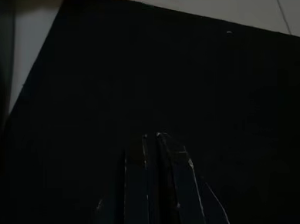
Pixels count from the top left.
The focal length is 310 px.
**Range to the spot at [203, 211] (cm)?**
Approximately 7.4 centimeters.

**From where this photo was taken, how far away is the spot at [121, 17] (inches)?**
Approximately 32.6 inches.

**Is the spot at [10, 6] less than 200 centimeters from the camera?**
Yes.

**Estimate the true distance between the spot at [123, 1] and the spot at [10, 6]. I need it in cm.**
Approximately 31.0 centimeters.

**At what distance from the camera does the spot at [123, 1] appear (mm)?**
Approximately 849 millimeters.

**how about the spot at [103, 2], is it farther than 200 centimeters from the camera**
No.

